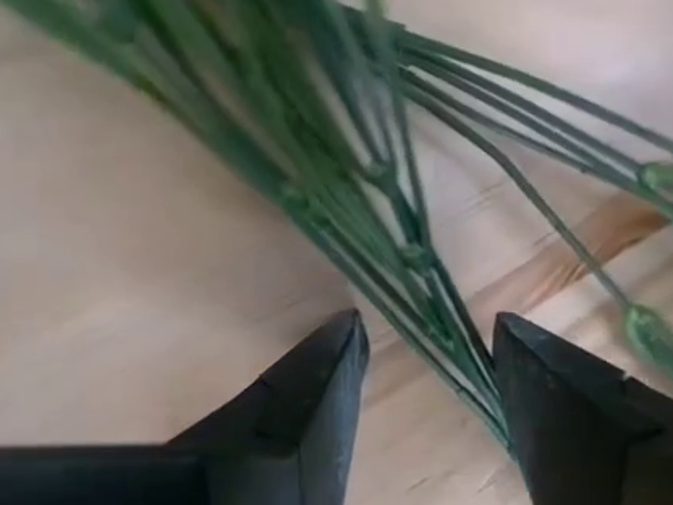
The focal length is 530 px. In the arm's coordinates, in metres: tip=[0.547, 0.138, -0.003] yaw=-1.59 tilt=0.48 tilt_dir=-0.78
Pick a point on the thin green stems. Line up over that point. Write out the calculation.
Thin green stems: pixel (463, 353)
Spot straight below the gripper: (431, 329)
Error right in the picture ~ 0.004 m
Error up in the picture ~ -0.004 m
Picture right, in the arm's axes = (cos(yaw), sin(yaw)) = (cos(-1.59), sin(-1.59)) = (-0.019, -1.000)
Picture up, in the arm's axes = (-sin(yaw), cos(yaw)) = (1.000, -0.019)
Move = error right * picture right + error up * picture up = 0.004 * (-0.019, -1.000) + (-0.004) * (1.000, -0.019) = (-0.004, -0.004) m
Goal = tip + move = (0.547, 0.138) + (-0.004, -0.004) = (0.543, 0.134) m
Distance to move = sqrt((-0.004)**2 + (-0.004)**2) = 0.006 m
Lined up to begin with (within 0.02 m)? 0.006 < 0.02, so yes
